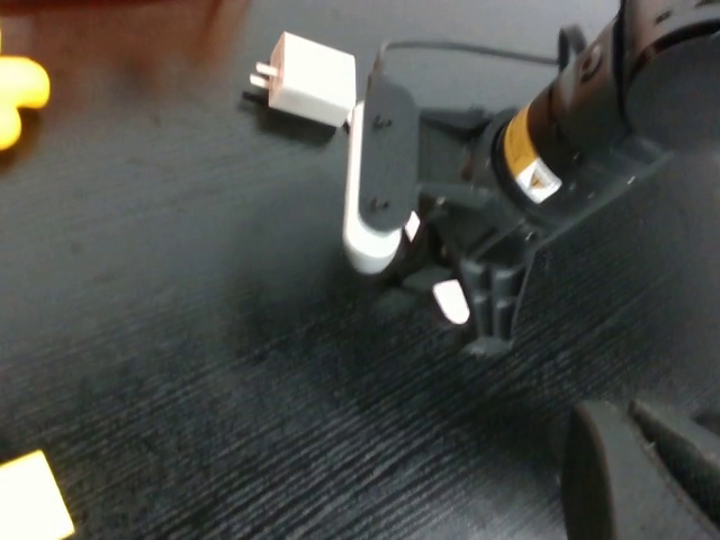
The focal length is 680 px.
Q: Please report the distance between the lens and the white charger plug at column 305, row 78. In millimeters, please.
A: 443 millimeters
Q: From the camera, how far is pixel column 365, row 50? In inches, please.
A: 20.9 inches
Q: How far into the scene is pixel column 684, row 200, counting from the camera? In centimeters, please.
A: 64.2 centimeters
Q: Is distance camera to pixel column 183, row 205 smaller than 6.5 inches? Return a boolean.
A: false
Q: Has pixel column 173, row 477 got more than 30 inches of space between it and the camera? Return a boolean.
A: false
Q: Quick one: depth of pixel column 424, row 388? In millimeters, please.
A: 422 millimeters
